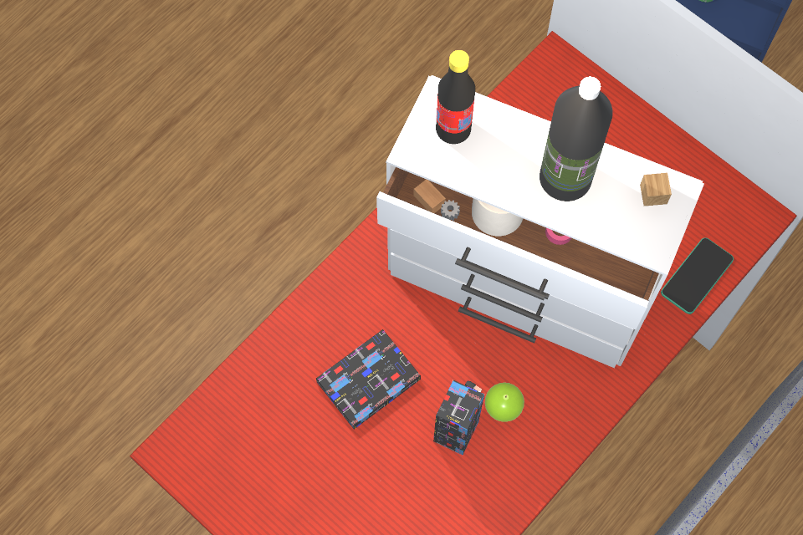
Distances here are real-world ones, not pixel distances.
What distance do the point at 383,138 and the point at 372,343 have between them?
128.1cm

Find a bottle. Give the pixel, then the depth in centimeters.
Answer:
(575,140), 203.3 centimeters

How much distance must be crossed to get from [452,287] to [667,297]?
0.44m

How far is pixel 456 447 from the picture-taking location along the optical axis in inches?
100.59

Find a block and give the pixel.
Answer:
[655, 189]

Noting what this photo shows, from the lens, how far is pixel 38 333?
11.806ft

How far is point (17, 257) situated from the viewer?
12.067 feet

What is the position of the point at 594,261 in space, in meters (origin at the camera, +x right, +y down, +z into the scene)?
(0.332, -0.011, 2.325)

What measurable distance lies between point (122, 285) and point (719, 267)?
5.496 ft

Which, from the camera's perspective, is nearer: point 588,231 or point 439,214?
point 588,231

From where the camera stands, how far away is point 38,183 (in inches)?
147.98

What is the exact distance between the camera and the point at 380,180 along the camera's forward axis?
376.4 cm

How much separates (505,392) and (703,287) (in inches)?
18.69

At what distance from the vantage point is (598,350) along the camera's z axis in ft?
8.50

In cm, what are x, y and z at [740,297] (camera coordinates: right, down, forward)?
(80.9, 7.1, 322.4)

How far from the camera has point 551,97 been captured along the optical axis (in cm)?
286.8

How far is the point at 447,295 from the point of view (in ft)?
8.78

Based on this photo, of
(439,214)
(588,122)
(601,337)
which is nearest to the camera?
(588,122)

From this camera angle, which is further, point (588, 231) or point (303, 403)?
point (303, 403)
